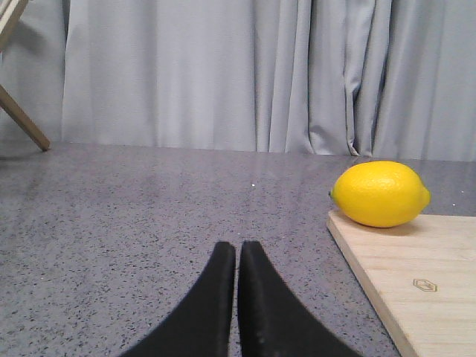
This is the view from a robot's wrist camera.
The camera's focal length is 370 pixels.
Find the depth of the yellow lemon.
about 345 millimeters

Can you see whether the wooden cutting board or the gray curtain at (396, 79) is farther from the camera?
the gray curtain

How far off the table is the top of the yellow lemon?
about 83 millimeters

